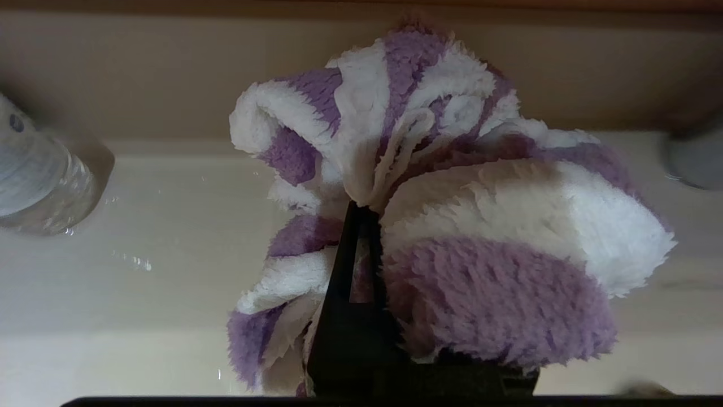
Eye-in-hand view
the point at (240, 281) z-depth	27.6 centimetres
